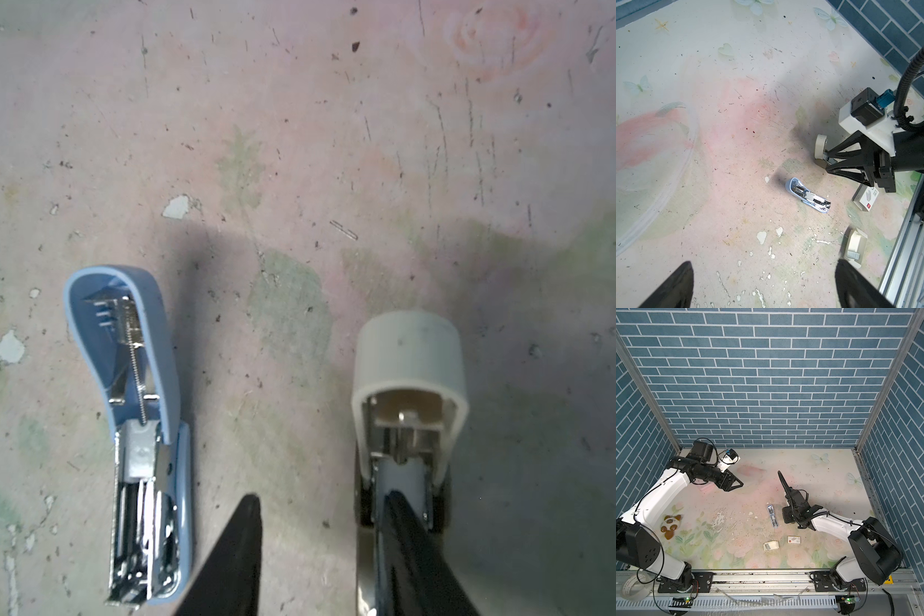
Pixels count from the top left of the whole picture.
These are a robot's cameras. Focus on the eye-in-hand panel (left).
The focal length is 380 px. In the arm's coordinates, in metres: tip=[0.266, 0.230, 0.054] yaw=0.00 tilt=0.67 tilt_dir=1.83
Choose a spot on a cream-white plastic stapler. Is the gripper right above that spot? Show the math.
Cream-white plastic stapler: pixel (410, 376)
Spot straight below the gripper: (335, 470)
Gap right in the image ≈ 0.024 m
Gap up in the image ≈ 0.032 m
Image right, in the arm's axes = (cos(yaw), sin(yaw)) = (cos(0.00), sin(0.00)) = (1.000, 0.000)
Image up, in the arm's axes = (-sin(yaw), cos(yaw)) = (0.000, 1.000)
Move = gap right × image right + gap up × image up = 0.024 × (1.000, 0.000) + 0.032 × (0.000, 1.000) = (0.024, 0.032) m
Target = tip + move = (0.266, 0.230) + (0.024, 0.032) = (0.290, 0.262) m
Distance to move = √(0.024² + 0.032²) = 0.040 m
Lined up (within 0.02 m)? 0.040 ≥ 0.02, so no
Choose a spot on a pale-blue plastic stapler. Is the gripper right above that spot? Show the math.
Pale-blue plastic stapler: pixel (146, 412)
Spot straight below the gripper: (335, 470)
Gap right in the image ≈ -0.066 m
Gap up in the image ≈ 0.020 m
Image right, in the arm's axes = (cos(yaw), sin(yaw)) = (cos(0.00), sin(0.00)) = (1.000, 0.000)
Image up, in the arm's axes = (-sin(yaw), cos(yaw)) = (0.000, 1.000)
Move = gap right × image right + gap up × image up = -0.066 × (1.000, 0.000) + 0.020 × (0.000, 1.000) = (-0.066, 0.020) m
Target = tip + move = (0.266, 0.230) + (-0.066, 0.020) = (0.200, 0.250) m
Distance to move = √((-0.066)² + 0.020²) = 0.069 m
Lined up (within 0.02 m)? 0.069 ≥ 0.02, so no
